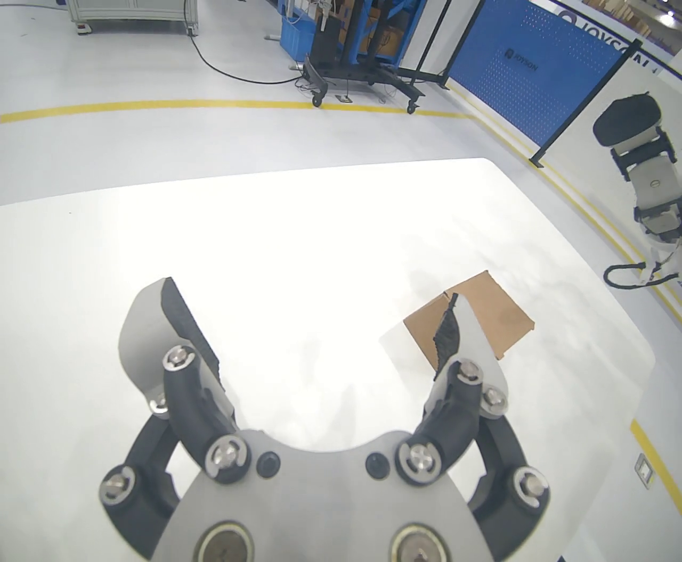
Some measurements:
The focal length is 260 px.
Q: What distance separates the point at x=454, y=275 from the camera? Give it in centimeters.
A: about 39.6 centimeters
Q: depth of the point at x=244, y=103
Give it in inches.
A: about 64.4 inches
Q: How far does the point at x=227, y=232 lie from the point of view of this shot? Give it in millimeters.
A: about 314 millimeters
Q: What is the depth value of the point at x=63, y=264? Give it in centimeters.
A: about 23.9 centimeters
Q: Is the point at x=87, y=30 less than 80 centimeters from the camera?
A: no
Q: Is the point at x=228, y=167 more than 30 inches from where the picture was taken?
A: yes
